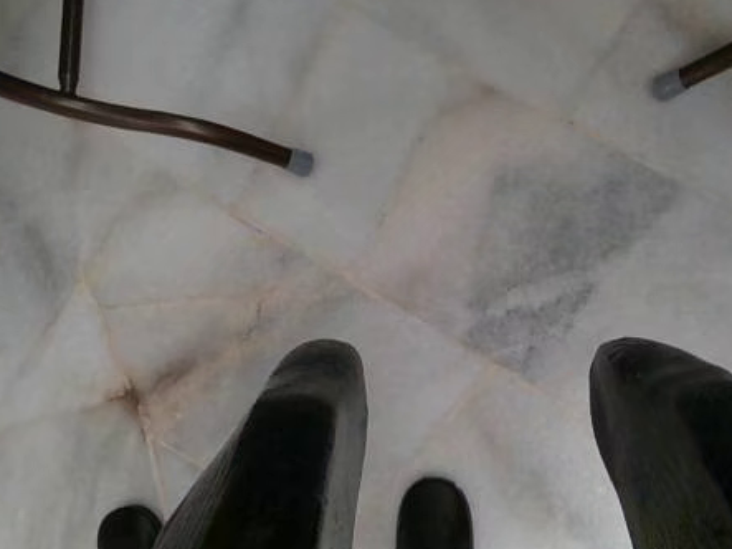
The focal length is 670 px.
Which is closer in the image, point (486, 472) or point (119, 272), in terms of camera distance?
point (486, 472)

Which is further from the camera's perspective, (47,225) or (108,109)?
(47,225)

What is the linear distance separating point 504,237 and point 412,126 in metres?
0.15

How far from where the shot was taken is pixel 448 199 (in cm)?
68.9

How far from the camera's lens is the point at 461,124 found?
0.70 meters

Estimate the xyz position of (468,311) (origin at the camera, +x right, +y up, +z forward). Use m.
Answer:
(0.102, -0.038, 0.659)

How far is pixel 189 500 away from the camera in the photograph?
0.218 ft

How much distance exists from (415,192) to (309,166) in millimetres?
118

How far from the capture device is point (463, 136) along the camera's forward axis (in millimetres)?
702

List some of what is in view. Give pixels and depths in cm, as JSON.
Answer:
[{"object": "pale floor tiles", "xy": [554, 225], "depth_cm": 66.6}]

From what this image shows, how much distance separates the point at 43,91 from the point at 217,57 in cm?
22.1

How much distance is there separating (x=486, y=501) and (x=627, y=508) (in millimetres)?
565

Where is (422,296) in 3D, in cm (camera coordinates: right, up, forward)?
(5.7, -2.4, 67.0)

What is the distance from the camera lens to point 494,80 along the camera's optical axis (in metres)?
0.71

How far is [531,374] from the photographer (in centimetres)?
63.6

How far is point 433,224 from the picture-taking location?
0.69 metres

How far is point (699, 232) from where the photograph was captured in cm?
64.3

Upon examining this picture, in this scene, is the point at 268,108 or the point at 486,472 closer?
the point at 486,472
